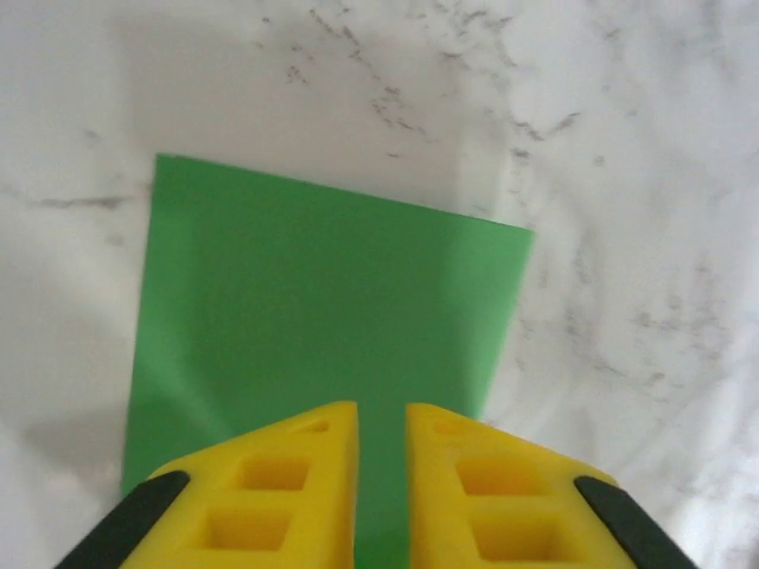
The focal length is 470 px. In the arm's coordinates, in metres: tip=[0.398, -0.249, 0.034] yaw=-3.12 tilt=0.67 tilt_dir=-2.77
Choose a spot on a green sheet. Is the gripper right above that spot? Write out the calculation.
Green sheet: pixel (297, 296)
Spot straight below the gripper: (328, 382)
Offset right in the picture ≈ -0.008 m
Offset up in the picture ≈ 0.023 m
Picture right, in the arm's axes = (cos(yaw), sin(yaw)) = (cos(-3.12), sin(-3.12)) = (-1.000, -0.022)
Picture up, in the arm's axes = (-sin(yaw), cos(yaw)) = (0.022, -1.000)
Move = offset right · picture right + offset up · picture up = -0.008 · (-1.000, -0.022) + 0.023 · (0.022, -1.000) = (0.009, -0.023) m
New position = tip + move = (0.398, -0.249) + (0.009, -0.023) = (0.407, -0.272) m
Length of the move = √(0.009² + (-0.023)²) = 0.025 m
Lined up (within 0.02 m)? 0.025 ≥ 0.02, so no
